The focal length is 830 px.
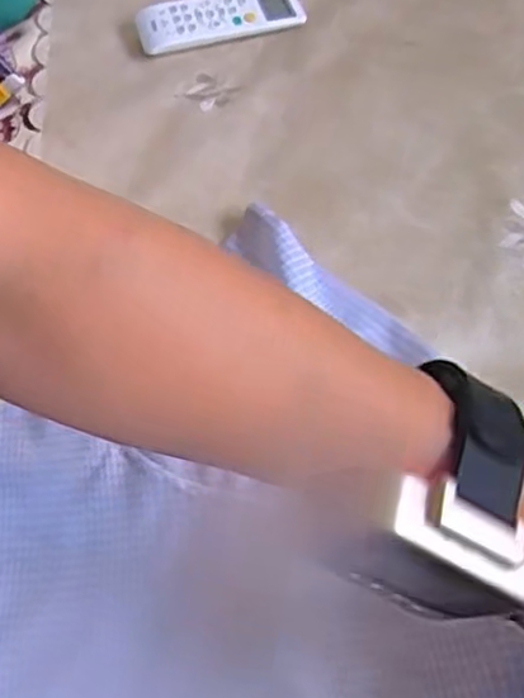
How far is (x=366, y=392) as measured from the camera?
0.866 ft

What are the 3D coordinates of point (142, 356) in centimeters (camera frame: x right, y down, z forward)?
(-3.4, 0.2, 23.7)

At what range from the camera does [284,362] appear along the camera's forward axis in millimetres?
249

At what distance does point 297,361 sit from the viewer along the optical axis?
0.251 m

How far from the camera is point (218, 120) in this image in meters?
0.594

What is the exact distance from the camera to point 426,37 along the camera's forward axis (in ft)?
2.070

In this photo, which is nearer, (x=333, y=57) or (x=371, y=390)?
(x=371, y=390)

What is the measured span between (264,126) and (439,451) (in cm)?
37.9

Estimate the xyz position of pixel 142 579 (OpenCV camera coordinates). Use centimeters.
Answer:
(-6.1, 11.5, 43.7)

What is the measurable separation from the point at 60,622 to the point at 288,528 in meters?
0.122

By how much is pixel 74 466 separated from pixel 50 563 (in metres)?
0.051

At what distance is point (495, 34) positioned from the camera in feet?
2.068

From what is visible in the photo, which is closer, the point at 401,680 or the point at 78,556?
the point at 401,680

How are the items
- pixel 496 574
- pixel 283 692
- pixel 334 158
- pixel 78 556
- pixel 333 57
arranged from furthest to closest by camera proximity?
pixel 333 57 > pixel 334 158 > pixel 78 556 > pixel 283 692 > pixel 496 574

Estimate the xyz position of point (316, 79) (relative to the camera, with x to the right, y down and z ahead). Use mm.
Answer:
(41, -204, 606)

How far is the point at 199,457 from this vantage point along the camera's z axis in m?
0.270

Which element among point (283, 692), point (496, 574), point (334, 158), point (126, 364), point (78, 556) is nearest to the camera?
point (126, 364)

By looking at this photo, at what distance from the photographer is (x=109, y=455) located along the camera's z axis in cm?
46.6

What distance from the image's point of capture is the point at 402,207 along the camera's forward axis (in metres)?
0.555

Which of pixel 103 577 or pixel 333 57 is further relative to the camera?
pixel 333 57

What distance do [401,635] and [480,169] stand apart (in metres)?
0.308

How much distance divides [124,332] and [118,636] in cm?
23.7

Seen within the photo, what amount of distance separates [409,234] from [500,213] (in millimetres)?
63
